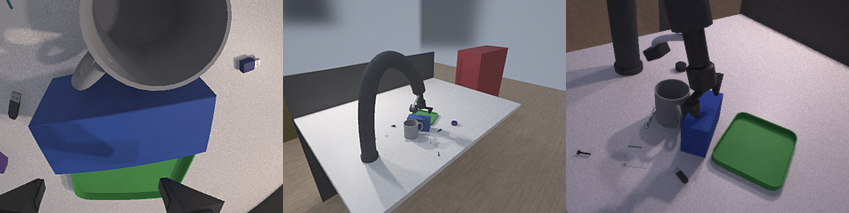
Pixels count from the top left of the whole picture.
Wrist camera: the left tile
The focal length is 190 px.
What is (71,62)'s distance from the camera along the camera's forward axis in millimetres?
186

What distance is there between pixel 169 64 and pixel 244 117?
210 millimetres

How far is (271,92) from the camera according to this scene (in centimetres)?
26.2

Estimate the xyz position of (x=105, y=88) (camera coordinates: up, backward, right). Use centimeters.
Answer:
(1.5, -15.8, -3.0)

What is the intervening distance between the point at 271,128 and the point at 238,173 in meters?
0.12

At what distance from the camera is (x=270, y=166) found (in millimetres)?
407

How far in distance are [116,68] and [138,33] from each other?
85 mm

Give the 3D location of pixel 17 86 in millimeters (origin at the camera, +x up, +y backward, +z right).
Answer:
(23, -188, -144)

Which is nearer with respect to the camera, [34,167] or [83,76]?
[83,76]

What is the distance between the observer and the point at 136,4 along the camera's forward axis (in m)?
0.16

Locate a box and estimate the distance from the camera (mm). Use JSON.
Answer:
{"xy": [120, 124], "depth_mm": 133}

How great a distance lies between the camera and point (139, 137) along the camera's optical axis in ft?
0.47

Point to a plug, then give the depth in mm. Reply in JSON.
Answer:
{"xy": [14, 105], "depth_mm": 193}

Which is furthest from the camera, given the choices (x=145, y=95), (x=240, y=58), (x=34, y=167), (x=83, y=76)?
(x=34, y=167)

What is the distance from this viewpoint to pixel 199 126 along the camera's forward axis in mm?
147

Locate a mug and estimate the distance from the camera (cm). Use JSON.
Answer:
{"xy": [152, 16], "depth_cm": 17.1}

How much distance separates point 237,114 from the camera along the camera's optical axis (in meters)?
0.27

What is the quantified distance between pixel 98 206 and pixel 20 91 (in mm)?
297

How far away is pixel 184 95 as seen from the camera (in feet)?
0.45

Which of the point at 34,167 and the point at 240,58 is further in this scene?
the point at 34,167
